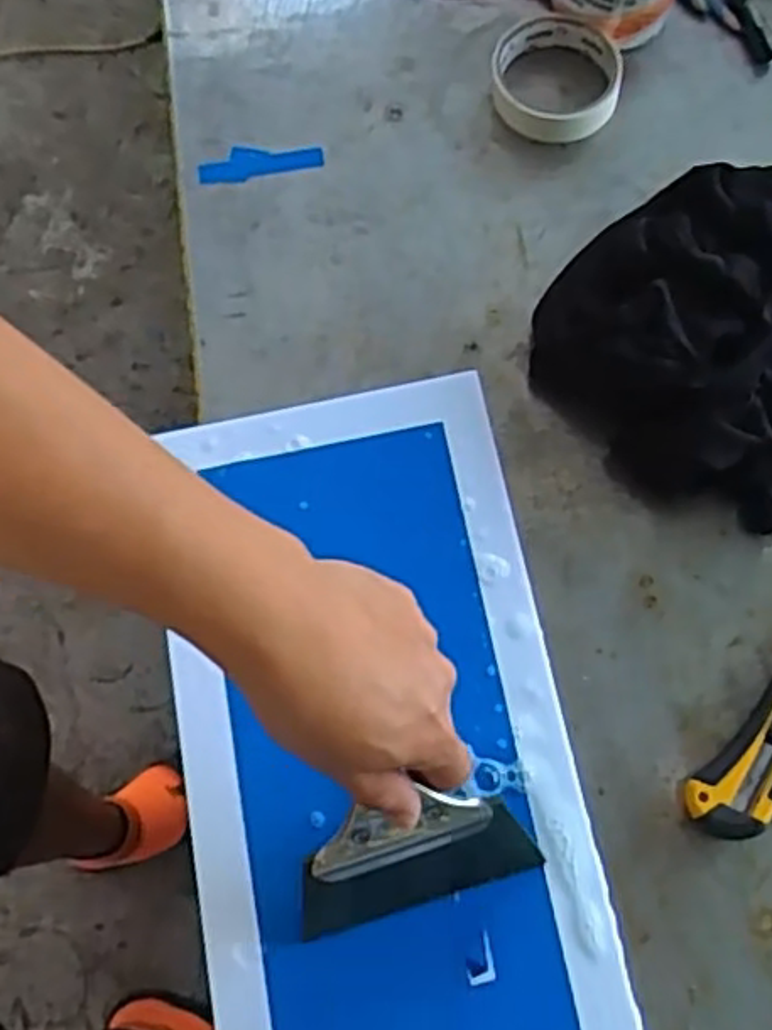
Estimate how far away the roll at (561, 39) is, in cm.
66.5
